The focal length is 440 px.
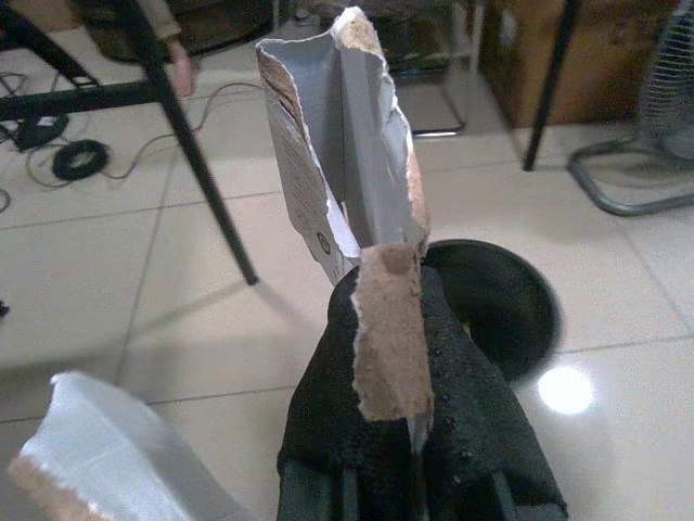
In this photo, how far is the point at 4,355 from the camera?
909mm

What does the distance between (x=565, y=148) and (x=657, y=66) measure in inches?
14.70

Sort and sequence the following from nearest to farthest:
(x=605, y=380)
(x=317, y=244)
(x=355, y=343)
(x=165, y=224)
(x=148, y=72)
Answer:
1. (x=355, y=343)
2. (x=317, y=244)
3. (x=148, y=72)
4. (x=605, y=380)
5. (x=165, y=224)

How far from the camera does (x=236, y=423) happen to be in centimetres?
79.0

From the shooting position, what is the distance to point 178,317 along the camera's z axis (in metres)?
0.927

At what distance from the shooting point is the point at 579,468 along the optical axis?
691 mm

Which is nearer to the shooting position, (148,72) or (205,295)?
(148,72)

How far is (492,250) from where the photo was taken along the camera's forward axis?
0.657m

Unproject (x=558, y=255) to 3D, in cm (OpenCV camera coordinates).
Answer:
(44.7, -0.9, 94.4)

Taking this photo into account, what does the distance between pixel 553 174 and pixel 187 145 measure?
87.0cm

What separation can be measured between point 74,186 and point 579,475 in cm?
137.1

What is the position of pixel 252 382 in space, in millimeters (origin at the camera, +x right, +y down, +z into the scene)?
(-186, 232, 830)

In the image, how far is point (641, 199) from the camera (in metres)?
1.023

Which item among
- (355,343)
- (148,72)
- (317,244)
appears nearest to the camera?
(355,343)

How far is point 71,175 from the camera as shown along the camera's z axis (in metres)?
1.240

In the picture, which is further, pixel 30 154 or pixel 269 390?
pixel 30 154

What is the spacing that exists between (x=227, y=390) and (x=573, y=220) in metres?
0.826

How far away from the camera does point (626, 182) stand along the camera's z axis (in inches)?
41.67

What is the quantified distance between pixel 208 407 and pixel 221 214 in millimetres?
356

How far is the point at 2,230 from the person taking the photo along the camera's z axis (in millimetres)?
1145

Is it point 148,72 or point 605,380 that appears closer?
point 148,72

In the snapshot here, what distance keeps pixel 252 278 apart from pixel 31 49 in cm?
54.2

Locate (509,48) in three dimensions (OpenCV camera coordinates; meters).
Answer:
(0.434, -0.580, 1.204)
